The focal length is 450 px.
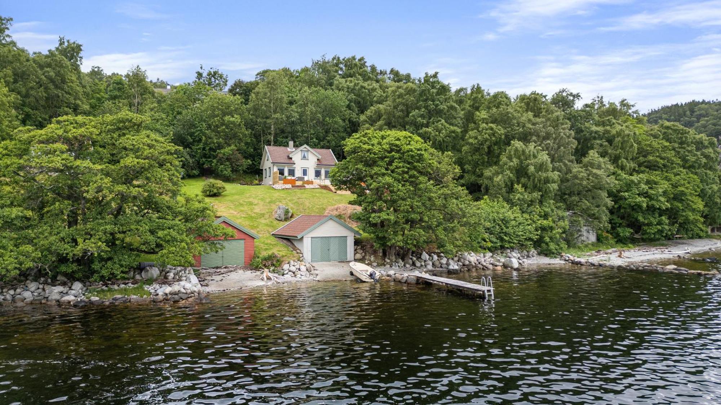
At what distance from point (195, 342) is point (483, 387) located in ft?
45.3

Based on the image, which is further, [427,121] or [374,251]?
[427,121]

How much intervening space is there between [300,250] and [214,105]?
4341cm

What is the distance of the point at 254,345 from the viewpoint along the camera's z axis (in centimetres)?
2147

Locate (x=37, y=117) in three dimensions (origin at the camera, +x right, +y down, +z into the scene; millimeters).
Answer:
(-48795, -12900, 67312)

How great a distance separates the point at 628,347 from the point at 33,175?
38177mm

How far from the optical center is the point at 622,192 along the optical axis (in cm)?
6650

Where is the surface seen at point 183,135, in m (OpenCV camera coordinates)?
(-30.56, -11.65, 77.06)

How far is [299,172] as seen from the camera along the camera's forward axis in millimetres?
73250

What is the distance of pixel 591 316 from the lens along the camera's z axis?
26.6 meters

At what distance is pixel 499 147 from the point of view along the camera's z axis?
66938 mm

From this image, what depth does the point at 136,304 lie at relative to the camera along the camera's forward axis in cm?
3094

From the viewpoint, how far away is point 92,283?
33.5 meters

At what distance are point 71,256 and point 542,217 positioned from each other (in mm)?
50836

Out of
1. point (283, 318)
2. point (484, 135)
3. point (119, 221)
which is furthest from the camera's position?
point (484, 135)

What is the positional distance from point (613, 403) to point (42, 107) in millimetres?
82207

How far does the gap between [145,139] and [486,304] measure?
28226mm

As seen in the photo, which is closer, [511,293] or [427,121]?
[511,293]

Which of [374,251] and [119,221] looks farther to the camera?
[374,251]

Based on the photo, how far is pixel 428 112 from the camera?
244 ft

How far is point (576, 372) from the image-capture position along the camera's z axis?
17750 mm

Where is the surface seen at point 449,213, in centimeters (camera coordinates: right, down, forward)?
(942, 115, 4728)

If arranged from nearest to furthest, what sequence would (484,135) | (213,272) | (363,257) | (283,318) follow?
(283,318) → (213,272) → (363,257) → (484,135)
